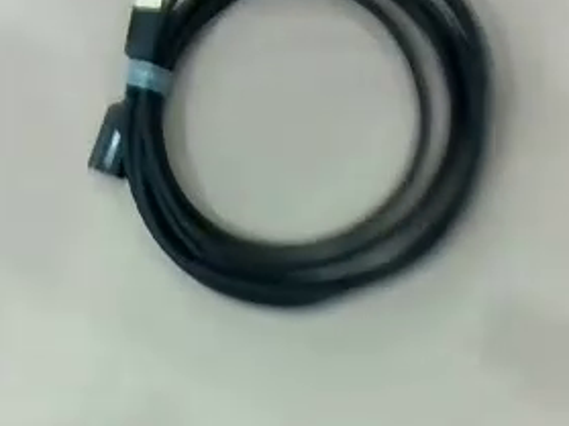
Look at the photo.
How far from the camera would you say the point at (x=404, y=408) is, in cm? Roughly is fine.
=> 28 centimeters.
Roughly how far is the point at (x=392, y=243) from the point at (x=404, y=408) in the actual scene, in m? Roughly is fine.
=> 0.06 meters.
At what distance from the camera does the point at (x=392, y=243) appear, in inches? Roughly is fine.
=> 11 inches.
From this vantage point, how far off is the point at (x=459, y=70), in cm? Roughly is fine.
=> 27 centimeters.
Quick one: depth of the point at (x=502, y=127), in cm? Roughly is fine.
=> 27 centimeters.
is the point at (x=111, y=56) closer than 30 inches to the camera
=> Yes.
